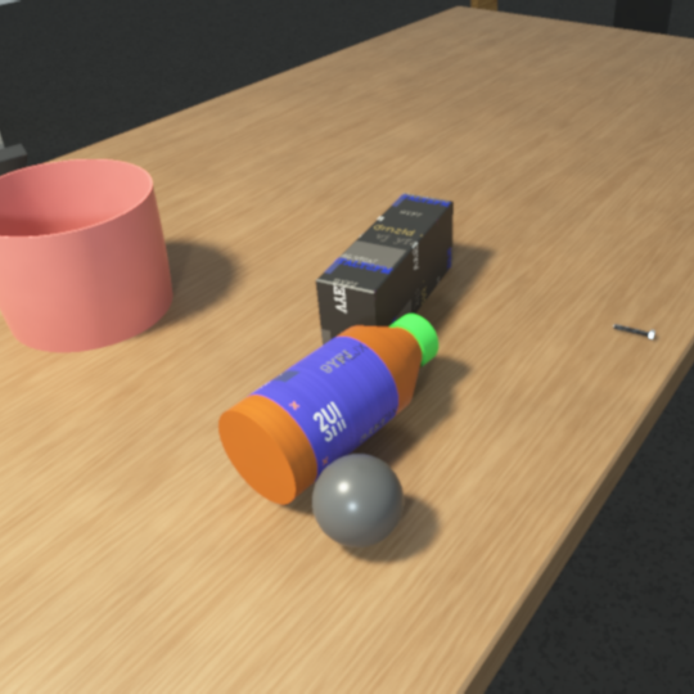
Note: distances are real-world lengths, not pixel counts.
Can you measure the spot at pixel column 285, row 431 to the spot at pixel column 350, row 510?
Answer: 0.050 m
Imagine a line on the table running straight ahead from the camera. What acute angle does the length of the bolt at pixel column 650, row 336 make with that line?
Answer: 57 deg
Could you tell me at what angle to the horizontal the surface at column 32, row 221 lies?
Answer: 88 deg
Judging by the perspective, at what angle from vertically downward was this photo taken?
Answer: 54 deg
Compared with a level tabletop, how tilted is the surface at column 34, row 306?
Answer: 87 deg
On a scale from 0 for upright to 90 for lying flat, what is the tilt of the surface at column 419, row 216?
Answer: 90 deg
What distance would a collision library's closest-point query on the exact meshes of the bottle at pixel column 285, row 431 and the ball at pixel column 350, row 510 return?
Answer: 0.006 m
